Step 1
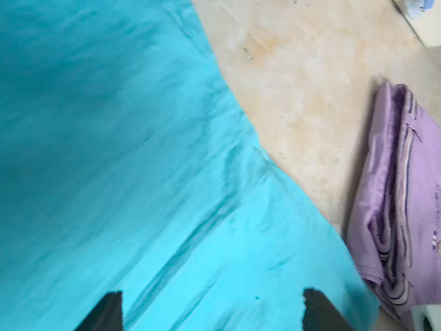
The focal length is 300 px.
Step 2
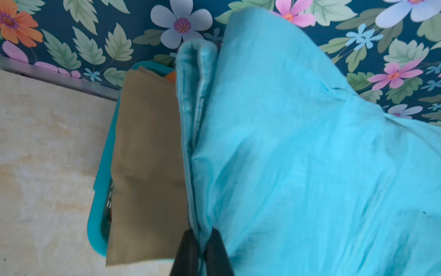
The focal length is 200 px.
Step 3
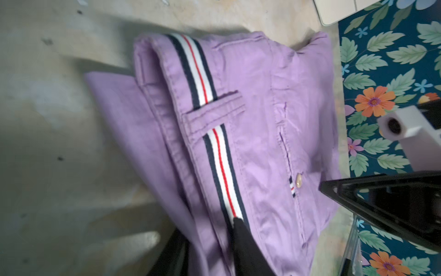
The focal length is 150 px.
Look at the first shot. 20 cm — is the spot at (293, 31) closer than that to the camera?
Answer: Nope
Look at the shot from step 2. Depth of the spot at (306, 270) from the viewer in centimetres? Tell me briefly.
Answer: Maybe 16.1 cm.
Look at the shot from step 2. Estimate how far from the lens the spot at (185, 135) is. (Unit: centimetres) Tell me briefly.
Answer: Depth: 10.1 cm.
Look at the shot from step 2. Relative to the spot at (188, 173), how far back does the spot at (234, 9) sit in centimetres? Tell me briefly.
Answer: My estimate is 17.2 cm.
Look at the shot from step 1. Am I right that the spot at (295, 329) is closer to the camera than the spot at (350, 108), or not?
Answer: Yep
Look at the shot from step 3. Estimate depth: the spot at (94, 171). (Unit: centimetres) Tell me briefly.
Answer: About 6.9 cm from the camera.
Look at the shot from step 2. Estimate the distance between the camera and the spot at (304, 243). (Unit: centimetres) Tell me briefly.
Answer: Maybe 15.9 cm.
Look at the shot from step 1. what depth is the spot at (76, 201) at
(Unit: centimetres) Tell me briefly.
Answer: About 15.4 cm from the camera.
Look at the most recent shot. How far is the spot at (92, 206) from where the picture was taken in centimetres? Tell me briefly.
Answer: 6.8 cm, roughly.
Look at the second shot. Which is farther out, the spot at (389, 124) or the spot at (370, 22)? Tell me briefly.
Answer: I'd go with the spot at (370, 22).
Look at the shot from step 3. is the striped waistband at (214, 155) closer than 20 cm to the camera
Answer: Yep
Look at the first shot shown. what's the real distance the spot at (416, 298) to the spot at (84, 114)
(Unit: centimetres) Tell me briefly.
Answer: Roughly 33.9 cm in a straight line.
